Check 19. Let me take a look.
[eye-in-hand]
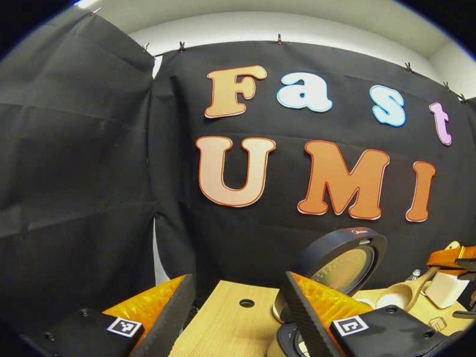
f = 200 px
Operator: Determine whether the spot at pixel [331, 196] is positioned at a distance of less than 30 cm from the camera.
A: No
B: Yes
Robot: A
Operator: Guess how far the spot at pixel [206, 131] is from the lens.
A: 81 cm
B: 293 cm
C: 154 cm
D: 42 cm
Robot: A
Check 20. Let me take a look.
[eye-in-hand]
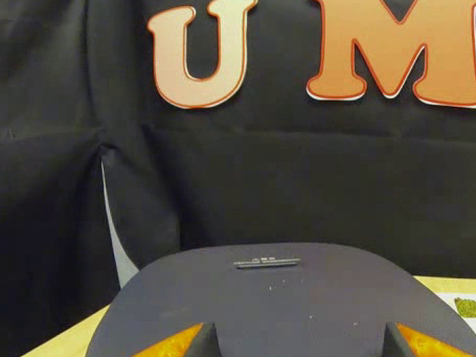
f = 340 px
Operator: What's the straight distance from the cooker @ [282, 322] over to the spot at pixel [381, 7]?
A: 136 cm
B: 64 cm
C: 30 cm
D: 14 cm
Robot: B
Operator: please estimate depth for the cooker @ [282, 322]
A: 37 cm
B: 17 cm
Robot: B
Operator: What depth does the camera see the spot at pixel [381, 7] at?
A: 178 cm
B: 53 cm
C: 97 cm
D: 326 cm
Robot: B
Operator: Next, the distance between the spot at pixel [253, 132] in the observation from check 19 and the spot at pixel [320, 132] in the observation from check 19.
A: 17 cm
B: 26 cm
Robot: B
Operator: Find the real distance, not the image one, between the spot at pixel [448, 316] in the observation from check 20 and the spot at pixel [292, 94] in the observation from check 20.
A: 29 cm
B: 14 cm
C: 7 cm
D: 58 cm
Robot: D
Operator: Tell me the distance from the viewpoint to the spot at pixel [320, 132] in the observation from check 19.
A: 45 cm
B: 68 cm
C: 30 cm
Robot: B
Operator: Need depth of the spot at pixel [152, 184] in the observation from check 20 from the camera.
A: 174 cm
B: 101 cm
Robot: B
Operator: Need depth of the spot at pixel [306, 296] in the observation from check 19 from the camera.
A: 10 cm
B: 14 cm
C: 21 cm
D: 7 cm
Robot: A
